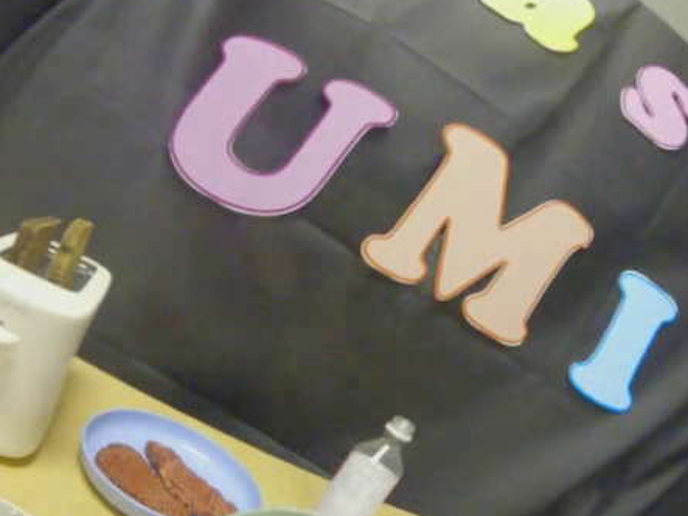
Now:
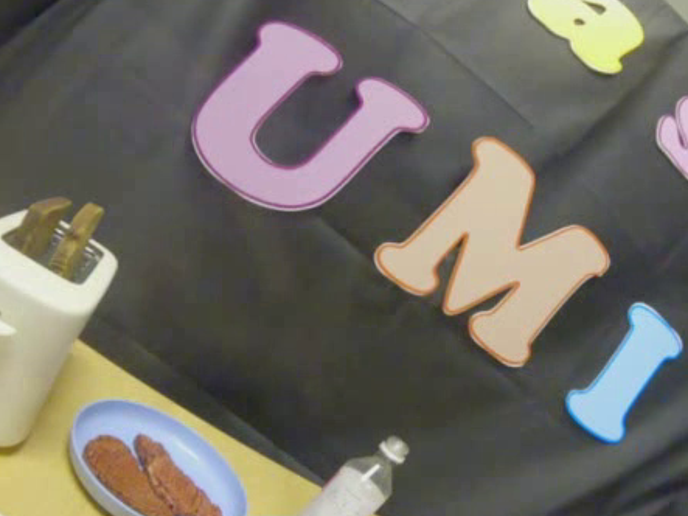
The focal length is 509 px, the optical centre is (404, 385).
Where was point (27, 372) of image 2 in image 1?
[33, 381]
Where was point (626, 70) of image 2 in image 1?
[582, 47]
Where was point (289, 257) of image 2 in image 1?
[278, 259]
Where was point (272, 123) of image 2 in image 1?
[246, 132]
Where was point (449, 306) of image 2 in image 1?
[441, 292]
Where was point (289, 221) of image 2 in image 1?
[274, 225]
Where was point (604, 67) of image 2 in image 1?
[561, 46]
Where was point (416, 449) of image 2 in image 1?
[423, 428]
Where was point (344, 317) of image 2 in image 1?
[338, 312]
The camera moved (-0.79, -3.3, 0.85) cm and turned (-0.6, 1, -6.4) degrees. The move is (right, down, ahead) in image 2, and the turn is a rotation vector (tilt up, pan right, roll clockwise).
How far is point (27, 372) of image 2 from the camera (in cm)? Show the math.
Match in image 1: (33, 381)
Lens distortion: too large to triangulate
Depth ≈ 33.2 cm
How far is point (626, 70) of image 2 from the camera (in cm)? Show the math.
Match in image 1: (582, 47)
Lens distortion: too large to triangulate
Depth ≈ 77.4 cm
